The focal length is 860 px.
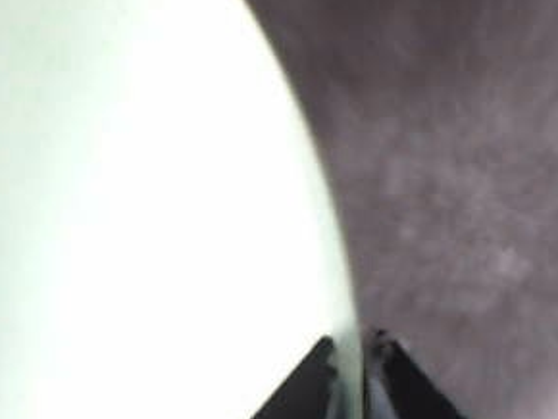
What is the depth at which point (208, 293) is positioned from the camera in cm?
16.7

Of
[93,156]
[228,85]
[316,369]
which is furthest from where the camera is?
[93,156]

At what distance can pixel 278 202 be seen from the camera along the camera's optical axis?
0.153 metres

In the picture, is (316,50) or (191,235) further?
(316,50)

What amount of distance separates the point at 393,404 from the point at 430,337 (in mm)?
92

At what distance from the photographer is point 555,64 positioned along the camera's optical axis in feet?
0.558

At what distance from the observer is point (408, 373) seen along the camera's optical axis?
0.380ft

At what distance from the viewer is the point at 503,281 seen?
18.5cm

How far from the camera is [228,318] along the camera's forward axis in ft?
0.537

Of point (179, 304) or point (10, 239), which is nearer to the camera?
point (179, 304)

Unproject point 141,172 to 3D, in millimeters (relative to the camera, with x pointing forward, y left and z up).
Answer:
(175, 27, 7)

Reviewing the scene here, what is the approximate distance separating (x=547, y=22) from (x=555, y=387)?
78mm

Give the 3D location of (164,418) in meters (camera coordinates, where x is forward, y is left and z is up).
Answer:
(0.176, 0.022, -0.041)

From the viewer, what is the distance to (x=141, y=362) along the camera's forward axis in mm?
180

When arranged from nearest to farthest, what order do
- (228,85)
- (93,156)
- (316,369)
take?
(316,369) < (228,85) < (93,156)

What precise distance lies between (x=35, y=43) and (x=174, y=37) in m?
0.036

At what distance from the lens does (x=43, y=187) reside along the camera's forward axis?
0.190 metres

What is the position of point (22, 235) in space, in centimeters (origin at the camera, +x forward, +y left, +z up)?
(19.5, 5.5, -0.6)

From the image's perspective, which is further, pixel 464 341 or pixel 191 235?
pixel 464 341

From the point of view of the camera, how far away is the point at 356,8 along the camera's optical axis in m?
0.185

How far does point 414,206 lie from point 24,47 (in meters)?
0.088

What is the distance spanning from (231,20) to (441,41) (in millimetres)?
49

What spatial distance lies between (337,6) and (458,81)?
0.031 meters
